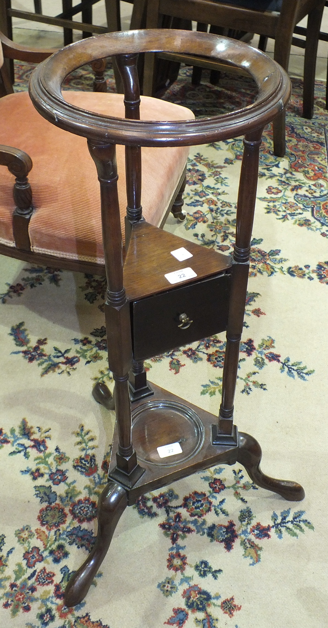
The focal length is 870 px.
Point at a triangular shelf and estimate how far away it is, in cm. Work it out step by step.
Pixel: (162, 260)
Edge pixels: (124, 263), (230, 257)
Size in the image = √((230 − 124)² + (263 − 257)²) = 106 px
True size ≈ 14.6 cm
Depth = focal length × true size ÷ size in the image = 870 × 14.6 ÷ 106 = 119.8 cm
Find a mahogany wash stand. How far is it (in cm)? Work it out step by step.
Pixel: (148, 262)
Edge pixels: (82, 596), (161, 29)
Size in the image = √((161 − 82)² + (596 − 29)²) = 572 px
True size ≈ 77.1 cm
Depth = focal length × true size ÷ size in the image = 870 × 77.1 ÷ 572 = 117.3 cm
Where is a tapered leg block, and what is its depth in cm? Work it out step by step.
Pixel: (101, 545)
Edge pixels: (72, 605), (120, 486)
Size in the image = √((120 − 72)² + (605 − 486)²) = 128 px
True size ≈ 19.0 cm
Depth = focal length × true size ÷ size in the image = 870 × 19.0 ÷ 128 = 129.1 cm
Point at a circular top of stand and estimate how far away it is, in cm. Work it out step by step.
Pixel: (156, 129)
Edge pixels: (29, 89), (290, 89)
Size in the image = 290 − 29 = 261 px
True size ≈ 30.2 cm
Depth = focal length × true size ÷ size in the image = 870 × 30.2 ÷ 261 = 100.7 cm
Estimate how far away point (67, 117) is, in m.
0.969
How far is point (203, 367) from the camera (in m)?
1.691
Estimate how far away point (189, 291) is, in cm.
115.7
